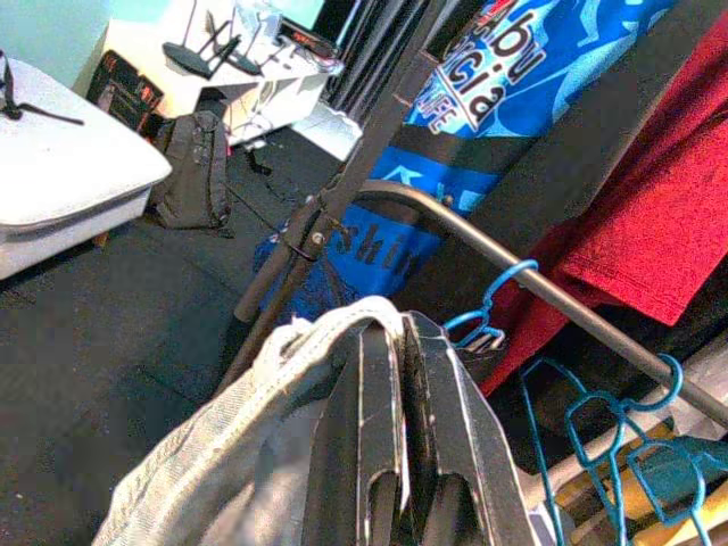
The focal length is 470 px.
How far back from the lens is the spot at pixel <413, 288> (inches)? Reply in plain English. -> The spot at pixel <413, 288> is at a depth of 19.3 in.
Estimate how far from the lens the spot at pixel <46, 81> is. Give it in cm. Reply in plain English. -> From the viewpoint of this photo, the spot at pixel <46, 81> is 112.8 cm away.
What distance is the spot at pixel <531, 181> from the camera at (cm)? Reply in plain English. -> The spot at pixel <531, 181> has a depth from the camera of 42.1 cm.
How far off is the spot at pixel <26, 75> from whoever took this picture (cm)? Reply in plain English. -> From the viewpoint of this photo, the spot at pixel <26, 75> is 110.0 cm away.
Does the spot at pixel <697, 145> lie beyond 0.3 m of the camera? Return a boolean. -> True
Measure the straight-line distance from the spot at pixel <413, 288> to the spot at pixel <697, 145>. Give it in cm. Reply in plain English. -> In the real scene, the spot at pixel <413, 288> and the spot at pixel <697, 145> are separated by 27.9 cm, point to point.
